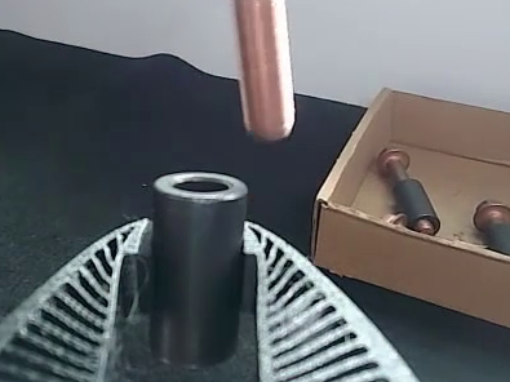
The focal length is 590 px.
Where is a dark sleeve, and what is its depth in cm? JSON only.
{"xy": [198, 283], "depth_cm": 11.8}
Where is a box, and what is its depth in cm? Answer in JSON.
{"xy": [446, 270], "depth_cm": 26.5}
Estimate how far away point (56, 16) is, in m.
0.543
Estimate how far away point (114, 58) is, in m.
0.551
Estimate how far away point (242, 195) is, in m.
0.119
